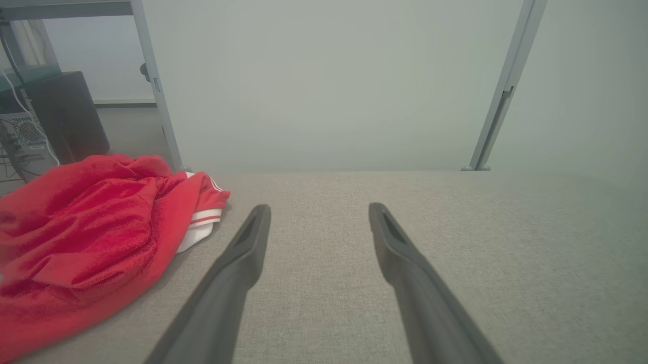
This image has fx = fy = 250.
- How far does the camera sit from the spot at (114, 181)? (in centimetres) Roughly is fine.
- approximately 25 centimeters
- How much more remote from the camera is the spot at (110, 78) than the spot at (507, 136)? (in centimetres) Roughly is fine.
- approximately 156 centimeters
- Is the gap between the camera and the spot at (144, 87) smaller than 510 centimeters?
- yes
